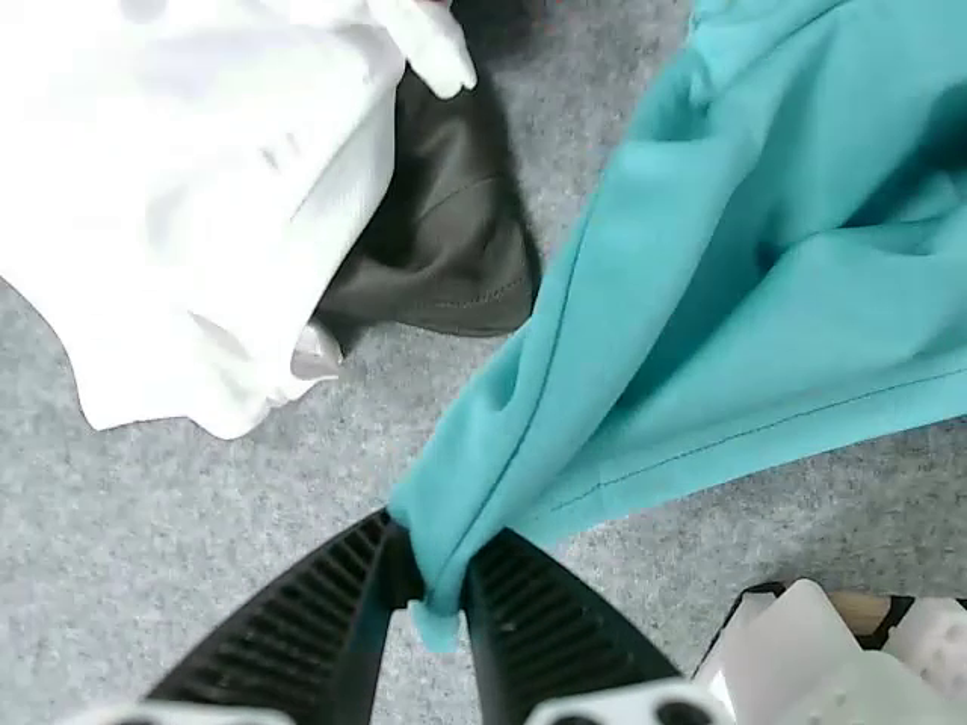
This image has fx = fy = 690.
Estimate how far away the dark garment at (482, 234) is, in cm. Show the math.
Actual size ≈ 5.4 cm
Opposite edges: (384, 198), (538, 255)
Apparent size = √((538 − 384)² + (255 − 198)²) = 164 px
Distance = focal length × actual size / apparent size = 690 × 5.4 / 164 = 22.7 cm
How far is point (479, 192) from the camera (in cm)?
21.5
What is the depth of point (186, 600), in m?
0.300
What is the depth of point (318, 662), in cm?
8.3
